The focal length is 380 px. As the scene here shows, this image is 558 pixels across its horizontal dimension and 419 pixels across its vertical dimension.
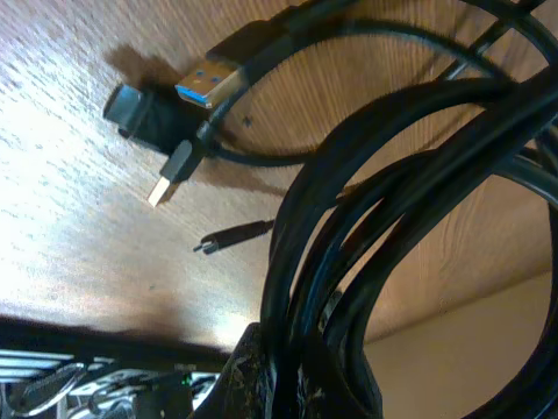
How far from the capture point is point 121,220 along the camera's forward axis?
207 mm

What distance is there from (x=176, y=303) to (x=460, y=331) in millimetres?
745

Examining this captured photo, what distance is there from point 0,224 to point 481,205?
36.2 cm

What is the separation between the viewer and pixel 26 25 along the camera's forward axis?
0.114 metres

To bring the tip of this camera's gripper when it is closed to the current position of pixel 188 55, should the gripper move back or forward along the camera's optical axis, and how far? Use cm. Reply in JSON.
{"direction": "forward", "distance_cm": 4.2}

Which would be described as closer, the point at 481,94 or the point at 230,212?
the point at 481,94

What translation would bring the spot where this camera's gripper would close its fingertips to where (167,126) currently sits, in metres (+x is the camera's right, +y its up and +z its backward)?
(-0.046, 0.067, -0.057)

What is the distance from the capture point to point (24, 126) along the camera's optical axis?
14.2cm

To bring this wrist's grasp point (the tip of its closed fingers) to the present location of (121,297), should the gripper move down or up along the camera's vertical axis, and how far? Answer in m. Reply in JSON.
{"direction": "down", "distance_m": 0.032}

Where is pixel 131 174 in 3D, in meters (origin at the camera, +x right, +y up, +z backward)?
(-0.069, 0.017, -0.180)

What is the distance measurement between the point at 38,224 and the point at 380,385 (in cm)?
85.4

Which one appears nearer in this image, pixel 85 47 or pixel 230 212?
pixel 85 47

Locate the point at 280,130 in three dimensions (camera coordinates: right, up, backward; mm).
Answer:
(1, 38, -184)

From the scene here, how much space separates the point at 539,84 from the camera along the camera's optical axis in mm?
74

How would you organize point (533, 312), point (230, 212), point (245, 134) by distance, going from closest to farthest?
point (245, 134) → point (230, 212) → point (533, 312)

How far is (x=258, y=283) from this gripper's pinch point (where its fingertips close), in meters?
0.251

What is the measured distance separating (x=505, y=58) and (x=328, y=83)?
0.097 m

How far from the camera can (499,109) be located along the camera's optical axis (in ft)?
0.250

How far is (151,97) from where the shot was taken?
14.3cm

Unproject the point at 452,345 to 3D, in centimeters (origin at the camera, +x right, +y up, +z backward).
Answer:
(39.3, -30.6, -83.7)

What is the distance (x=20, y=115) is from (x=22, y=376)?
10.15 inches

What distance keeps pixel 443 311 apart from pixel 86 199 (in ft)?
2.680

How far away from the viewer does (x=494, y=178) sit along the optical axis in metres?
0.306

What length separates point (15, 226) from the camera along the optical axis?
186mm

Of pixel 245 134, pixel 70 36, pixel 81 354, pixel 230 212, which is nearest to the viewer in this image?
pixel 70 36

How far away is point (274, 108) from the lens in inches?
6.71

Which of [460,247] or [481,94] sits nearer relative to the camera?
[481,94]
